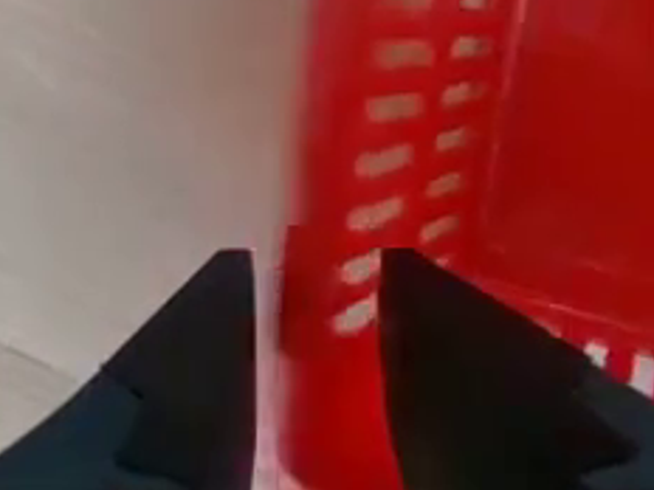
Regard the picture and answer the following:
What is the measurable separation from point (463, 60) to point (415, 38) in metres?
0.014

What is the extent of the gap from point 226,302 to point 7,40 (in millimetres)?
69

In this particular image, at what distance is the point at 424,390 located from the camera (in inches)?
3.72

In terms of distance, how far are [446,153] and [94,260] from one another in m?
0.058

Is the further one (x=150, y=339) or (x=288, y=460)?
(x=288, y=460)

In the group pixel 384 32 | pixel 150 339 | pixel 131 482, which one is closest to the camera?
pixel 131 482

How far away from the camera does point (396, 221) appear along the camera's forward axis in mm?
125

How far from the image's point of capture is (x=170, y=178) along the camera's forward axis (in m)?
0.143

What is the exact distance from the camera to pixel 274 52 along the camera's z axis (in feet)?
0.453

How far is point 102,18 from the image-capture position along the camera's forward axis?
0.133 m

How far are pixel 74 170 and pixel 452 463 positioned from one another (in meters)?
0.079

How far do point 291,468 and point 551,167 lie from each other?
0.065 m

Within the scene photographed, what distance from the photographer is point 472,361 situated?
0.081 meters

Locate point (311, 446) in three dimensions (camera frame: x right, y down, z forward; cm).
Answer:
(-0.2, 2.4, 11.4)

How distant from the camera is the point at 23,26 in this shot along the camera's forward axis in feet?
0.431

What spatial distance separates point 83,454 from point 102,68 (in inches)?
3.42

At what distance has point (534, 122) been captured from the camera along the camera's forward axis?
0.145m

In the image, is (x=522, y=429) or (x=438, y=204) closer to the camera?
(x=522, y=429)

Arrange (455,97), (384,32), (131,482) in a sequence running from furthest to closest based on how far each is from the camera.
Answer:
(455,97)
(384,32)
(131,482)

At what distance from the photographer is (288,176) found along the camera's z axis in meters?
0.145

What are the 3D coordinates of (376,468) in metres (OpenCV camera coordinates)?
(0.006, 0.027, 0.118)

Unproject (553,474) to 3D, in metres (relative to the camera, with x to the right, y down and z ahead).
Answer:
(0.015, 0.016, 0.067)

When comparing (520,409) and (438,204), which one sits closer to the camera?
(520,409)
